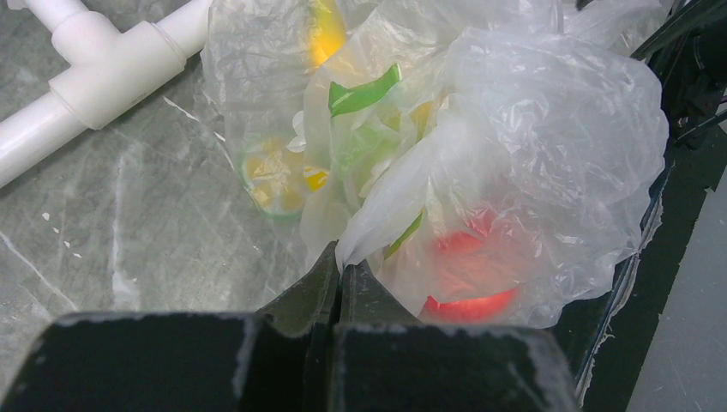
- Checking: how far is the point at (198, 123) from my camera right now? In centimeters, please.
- 25.0 centimeters
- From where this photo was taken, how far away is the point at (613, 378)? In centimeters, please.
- 31.4 centimeters
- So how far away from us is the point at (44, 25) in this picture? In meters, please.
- 0.210 meters
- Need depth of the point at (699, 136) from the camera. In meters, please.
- 0.365 meters
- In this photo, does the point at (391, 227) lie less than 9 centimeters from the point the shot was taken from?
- no
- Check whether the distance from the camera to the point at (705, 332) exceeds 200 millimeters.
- yes
